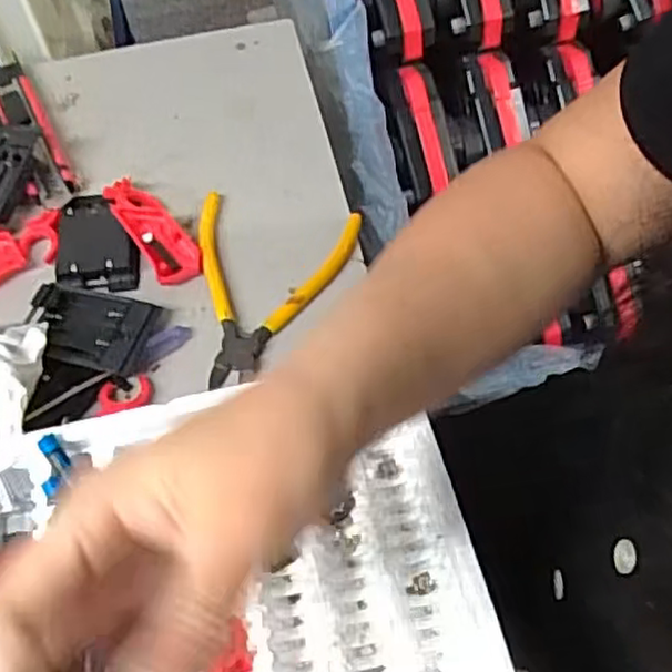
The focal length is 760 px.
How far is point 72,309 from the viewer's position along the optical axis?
19.07 inches

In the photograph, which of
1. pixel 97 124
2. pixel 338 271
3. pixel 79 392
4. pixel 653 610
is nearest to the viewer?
pixel 653 610

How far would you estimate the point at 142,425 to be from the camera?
1.365ft

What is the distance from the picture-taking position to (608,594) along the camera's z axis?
0.429 m

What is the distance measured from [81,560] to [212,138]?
425 millimetres

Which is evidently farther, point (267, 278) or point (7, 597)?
point (267, 278)

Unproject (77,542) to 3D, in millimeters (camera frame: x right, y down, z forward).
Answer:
(-70, 56, 207)

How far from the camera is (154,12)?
5.472 ft

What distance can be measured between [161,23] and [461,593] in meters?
1.587

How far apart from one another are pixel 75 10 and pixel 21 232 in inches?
16.03

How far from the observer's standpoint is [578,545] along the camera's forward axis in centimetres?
44.7

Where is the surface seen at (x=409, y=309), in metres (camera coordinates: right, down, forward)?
(0.027, -0.010, 0.278)

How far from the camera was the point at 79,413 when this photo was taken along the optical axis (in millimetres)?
446

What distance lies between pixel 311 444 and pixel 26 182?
39.1cm

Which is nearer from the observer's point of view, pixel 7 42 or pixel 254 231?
pixel 254 231

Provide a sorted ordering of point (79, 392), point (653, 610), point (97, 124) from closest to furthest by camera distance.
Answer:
point (653, 610) < point (79, 392) < point (97, 124)

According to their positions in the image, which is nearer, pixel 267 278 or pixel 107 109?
pixel 267 278

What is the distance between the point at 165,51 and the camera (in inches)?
24.35

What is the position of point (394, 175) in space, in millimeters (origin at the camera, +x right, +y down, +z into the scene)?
(51, -140, 663)

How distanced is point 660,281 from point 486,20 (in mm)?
447

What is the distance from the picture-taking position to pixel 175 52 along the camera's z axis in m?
0.621

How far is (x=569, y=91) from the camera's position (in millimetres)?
725

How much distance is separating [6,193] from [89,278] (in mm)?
98
